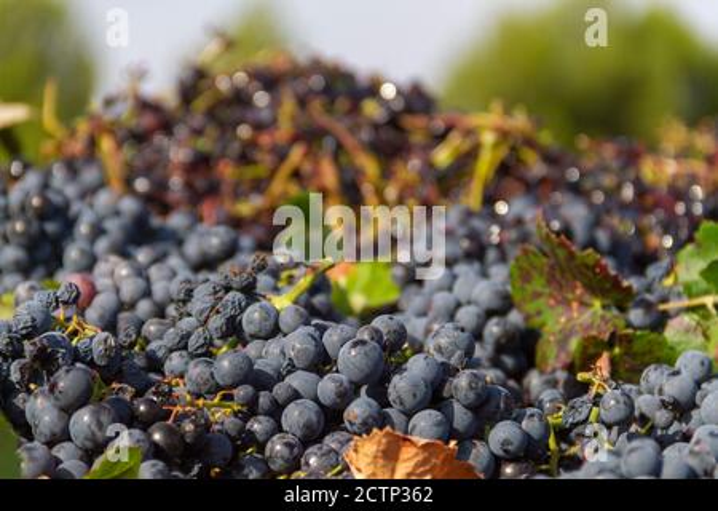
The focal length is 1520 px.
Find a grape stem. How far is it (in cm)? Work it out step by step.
Pixel: (300, 286)
Endpoints: (275, 305), (332, 262)
Span in the image = √((332 - 275)² + (305 - 262)²) = 71 px
Actual span ≈ 2.5 cm
Depth = focal length · actual span / span in the image = 1520 · 2.5 / 71 = 53.5 cm
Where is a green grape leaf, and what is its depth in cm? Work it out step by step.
Pixel: (567, 296)
Endpoints: (538, 221), (589, 342)
Span in the image = √((589 - 538)² + (342 - 221)²) = 131 px
Actual span ≈ 4.9 cm
Depth = focal length · actual span / span in the image = 1520 · 4.9 / 131 = 56.9 cm
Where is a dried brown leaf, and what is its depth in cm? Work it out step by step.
Pixel: (404, 459)
Endpoints: (347, 452), (479, 476)
Span in the image = √((479 - 347)² + (476 - 452)²) = 134 px
Actual span ≈ 3.8 cm
Depth = focal length · actual span / span in the image = 1520 · 3.8 / 134 = 43.1 cm
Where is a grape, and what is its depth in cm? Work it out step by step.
Pixel: (450, 344)
Endpoints: (430, 339), (473, 350)
Span in the image = √((473 - 430)² + (350 - 339)²) = 44 px
Actual span ≈ 1.4 cm
Depth = focal length · actual span / span in the image = 1520 · 1.4 / 44 = 48.4 cm
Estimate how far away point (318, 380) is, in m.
0.461
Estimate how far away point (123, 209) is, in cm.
64.6
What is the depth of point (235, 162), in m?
0.754
